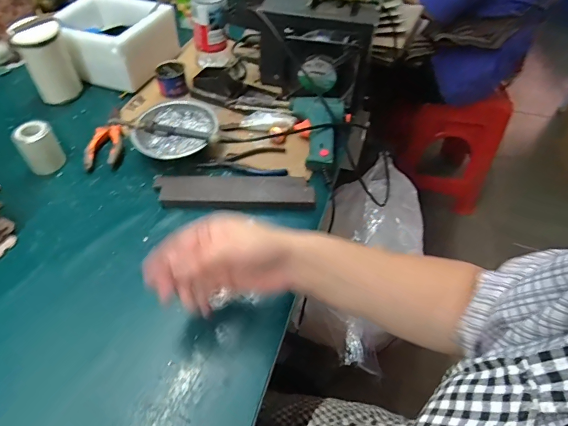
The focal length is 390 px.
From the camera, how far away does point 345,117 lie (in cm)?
61.8

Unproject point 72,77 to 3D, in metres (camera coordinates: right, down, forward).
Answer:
(-0.374, -0.240, 0.661)

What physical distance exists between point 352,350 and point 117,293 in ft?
1.22

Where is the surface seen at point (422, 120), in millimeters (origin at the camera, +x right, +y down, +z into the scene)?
(474, -319, 1374)

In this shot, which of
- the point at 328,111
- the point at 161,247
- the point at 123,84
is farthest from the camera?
the point at 123,84

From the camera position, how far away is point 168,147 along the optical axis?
0.58m

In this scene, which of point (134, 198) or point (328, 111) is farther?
point (328, 111)

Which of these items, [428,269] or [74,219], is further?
[74,219]

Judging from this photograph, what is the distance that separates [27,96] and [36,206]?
311 millimetres

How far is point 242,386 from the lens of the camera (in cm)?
37.7

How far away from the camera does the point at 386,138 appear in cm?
151.2

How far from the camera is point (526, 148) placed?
2348mm

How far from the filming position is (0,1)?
0.69 meters

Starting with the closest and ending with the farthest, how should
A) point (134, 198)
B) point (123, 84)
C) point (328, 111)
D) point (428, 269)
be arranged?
1. point (428, 269)
2. point (134, 198)
3. point (328, 111)
4. point (123, 84)

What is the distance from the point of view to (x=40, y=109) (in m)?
0.65

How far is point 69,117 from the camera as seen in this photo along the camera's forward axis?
0.65 meters

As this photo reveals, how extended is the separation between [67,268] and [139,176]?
0.17 meters

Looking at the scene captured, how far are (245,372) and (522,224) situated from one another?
5.173 ft

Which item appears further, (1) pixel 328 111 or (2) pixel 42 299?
(1) pixel 328 111

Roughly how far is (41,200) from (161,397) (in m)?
0.34

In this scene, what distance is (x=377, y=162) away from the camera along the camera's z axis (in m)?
0.74

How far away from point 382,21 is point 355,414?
633mm

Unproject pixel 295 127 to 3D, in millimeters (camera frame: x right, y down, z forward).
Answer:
(16, -135, 615)
